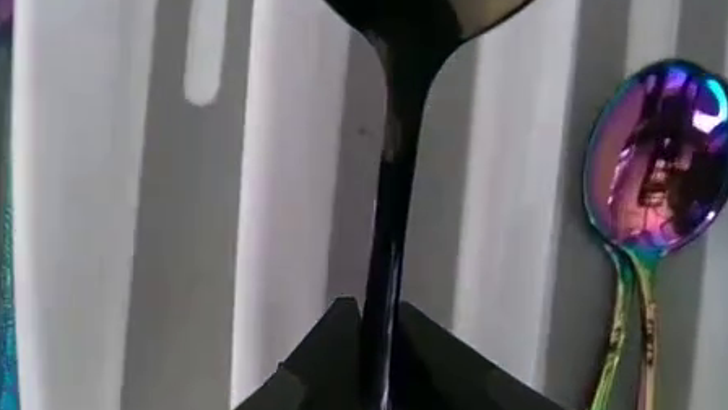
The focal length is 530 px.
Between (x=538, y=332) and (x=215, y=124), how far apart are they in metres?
0.100

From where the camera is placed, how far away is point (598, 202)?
12.8cm

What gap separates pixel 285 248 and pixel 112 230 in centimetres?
4.9

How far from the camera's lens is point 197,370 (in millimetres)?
140

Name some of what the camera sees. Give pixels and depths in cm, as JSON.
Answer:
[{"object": "iridescent spoon", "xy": [657, 130], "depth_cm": 12.5}]

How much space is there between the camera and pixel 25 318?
13.6 cm

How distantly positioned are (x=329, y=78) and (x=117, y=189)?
0.066 m

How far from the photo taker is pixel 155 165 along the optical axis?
14.4cm

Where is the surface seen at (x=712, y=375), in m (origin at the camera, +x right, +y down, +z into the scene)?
(0.084, 0.041, 0.131)

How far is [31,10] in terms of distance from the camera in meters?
0.137

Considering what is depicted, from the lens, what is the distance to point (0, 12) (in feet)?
0.477

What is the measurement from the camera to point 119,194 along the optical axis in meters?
0.143

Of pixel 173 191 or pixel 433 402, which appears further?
pixel 173 191

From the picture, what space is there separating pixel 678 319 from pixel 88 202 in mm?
156

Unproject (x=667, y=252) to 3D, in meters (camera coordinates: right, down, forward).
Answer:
(0.070, 0.011, 0.126)

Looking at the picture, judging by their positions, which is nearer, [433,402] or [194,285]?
[433,402]

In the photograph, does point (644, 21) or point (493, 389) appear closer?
point (493, 389)

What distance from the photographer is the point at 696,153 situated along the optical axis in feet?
0.403
